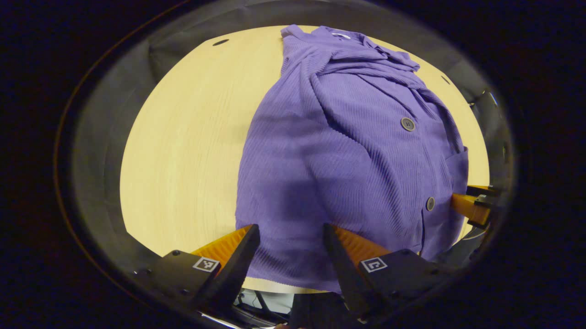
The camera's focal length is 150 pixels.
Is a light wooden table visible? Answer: yes
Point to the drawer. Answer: not in this picture
